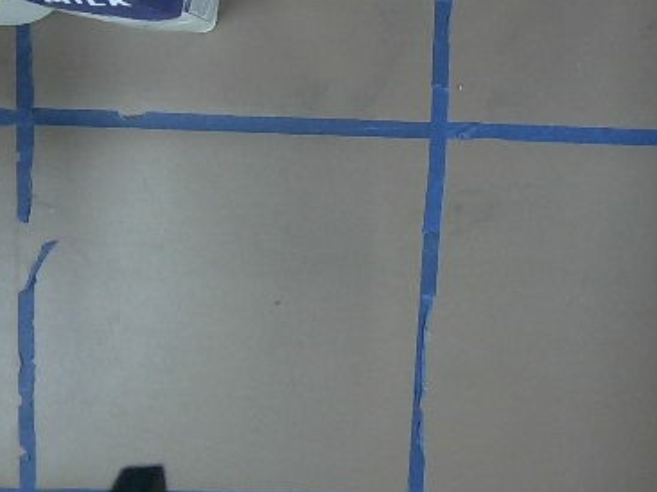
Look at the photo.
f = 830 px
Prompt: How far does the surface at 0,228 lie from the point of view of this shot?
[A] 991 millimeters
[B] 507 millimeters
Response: [B]

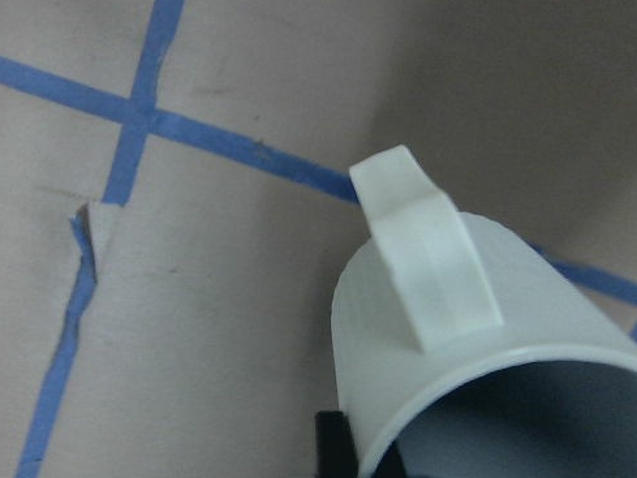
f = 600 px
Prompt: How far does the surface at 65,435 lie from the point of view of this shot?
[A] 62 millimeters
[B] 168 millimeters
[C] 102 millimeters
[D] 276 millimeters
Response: [D]

